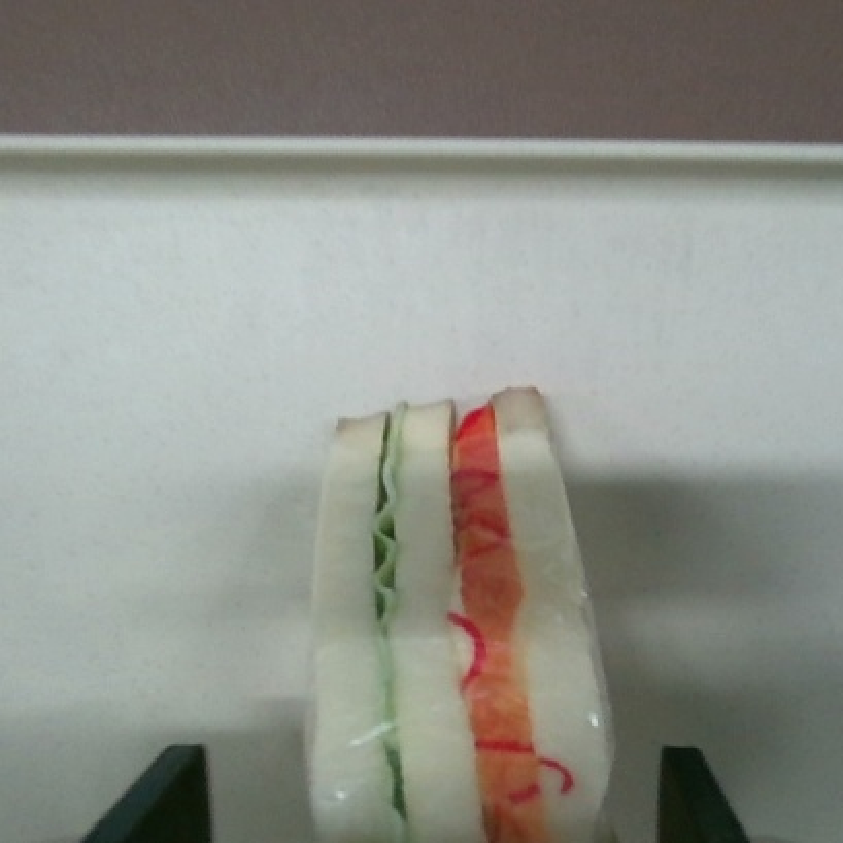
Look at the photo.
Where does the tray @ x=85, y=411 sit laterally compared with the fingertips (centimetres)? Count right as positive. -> -8.0
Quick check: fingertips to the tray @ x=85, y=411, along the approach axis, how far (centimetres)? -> 2.6
